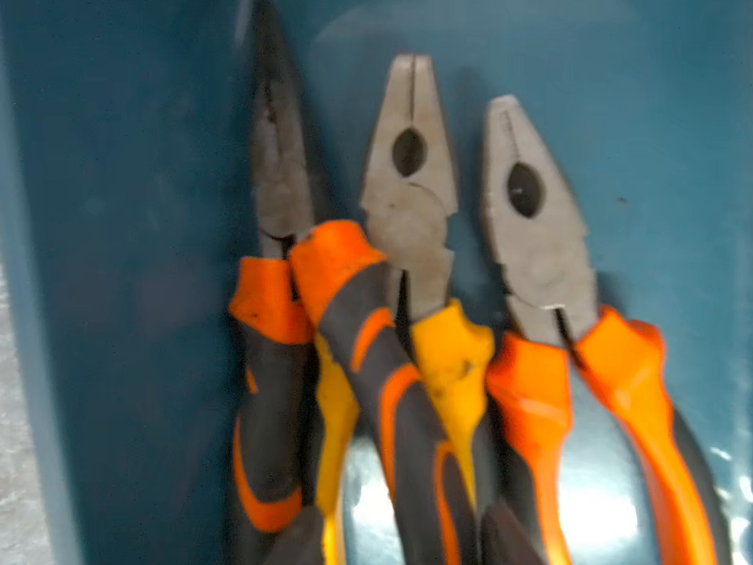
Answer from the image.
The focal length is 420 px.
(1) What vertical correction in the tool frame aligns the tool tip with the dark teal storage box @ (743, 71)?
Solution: Up: 8.6 centimetres
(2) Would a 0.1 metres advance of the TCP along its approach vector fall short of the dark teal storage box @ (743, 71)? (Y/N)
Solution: N
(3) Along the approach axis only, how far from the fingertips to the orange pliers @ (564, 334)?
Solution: Approximately 3.1 centimetres
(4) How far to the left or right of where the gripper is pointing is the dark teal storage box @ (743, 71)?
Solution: Right: 9.3 centimetres
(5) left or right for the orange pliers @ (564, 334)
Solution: Right
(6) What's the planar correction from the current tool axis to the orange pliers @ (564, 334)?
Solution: Right: 4.4 centimetres / up: 2.9 centimetres
